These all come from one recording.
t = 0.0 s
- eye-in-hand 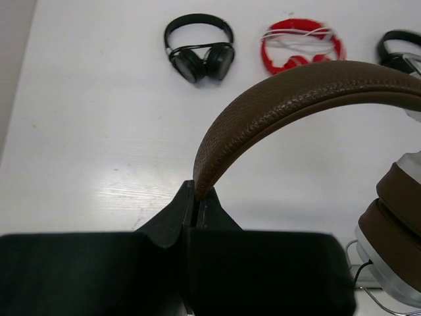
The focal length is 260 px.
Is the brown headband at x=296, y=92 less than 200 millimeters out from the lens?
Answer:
yes
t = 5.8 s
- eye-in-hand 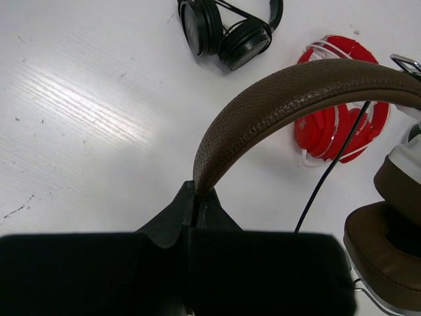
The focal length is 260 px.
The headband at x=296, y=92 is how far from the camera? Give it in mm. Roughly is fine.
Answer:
approximately 99 millimeters
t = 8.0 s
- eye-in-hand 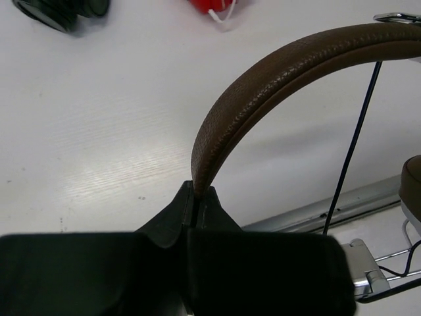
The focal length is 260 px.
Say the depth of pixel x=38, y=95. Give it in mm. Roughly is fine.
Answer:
approximately 371 millimeters
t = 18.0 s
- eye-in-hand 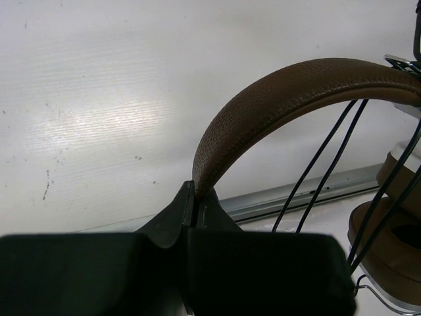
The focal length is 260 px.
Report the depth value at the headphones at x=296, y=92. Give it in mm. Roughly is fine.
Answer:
approximately 100 millimeters
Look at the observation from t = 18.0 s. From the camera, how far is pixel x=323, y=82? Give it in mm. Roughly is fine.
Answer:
approximately 99 millimeters
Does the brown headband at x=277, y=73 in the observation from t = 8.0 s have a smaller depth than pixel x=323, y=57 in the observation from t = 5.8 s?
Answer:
yes
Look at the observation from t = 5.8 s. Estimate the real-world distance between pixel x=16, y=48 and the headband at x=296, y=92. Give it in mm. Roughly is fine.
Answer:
approximately 335 millimeters
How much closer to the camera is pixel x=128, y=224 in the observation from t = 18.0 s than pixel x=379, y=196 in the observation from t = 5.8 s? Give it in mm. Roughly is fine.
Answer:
111 millimeters
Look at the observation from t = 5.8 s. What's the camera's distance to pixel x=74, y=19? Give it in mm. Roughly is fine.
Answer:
approximately 308 millimeters
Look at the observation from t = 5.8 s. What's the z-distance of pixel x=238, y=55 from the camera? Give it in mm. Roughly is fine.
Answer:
approximately 317 millimeters
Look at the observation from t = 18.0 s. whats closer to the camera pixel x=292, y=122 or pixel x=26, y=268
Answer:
pixel x=26, y=268
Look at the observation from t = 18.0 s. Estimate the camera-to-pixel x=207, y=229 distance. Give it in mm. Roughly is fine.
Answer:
approximately 83 millimeters
